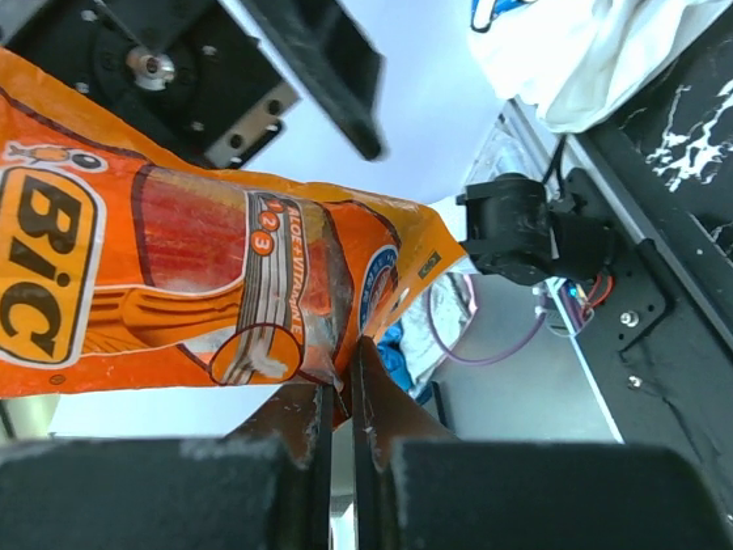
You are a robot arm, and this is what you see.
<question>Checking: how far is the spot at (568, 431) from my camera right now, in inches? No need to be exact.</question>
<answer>20 inches.</answer>
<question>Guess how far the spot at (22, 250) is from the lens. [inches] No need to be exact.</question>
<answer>3 inches or so.</answer>
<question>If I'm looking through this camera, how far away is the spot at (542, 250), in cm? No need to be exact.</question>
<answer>Roughly 44 centimeters from the viewpoint.</answer>
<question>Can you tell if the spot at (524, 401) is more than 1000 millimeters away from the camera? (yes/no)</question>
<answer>no</answer>
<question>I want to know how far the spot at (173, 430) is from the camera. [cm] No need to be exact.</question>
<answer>It's 94 centimeters away.</answer>
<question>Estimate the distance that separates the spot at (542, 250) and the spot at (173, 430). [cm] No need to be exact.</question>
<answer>About 78 centimeters.</answer>
